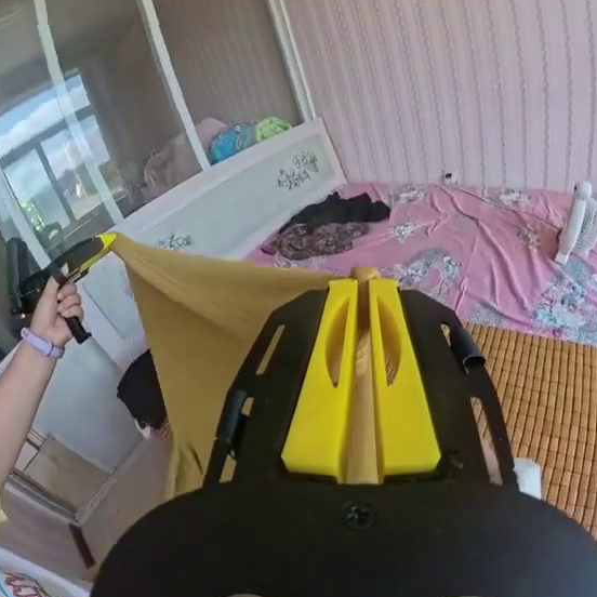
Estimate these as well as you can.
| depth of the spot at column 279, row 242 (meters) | 1.80 |
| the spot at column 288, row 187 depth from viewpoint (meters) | 1.87 |
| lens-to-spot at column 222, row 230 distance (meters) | 1.67 |
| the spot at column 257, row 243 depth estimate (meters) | 1.80 |
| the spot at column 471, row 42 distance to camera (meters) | 1.06 |
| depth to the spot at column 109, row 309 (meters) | 1.22 |
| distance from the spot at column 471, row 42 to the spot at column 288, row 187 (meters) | 1.41 |
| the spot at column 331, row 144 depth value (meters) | 2.05 |
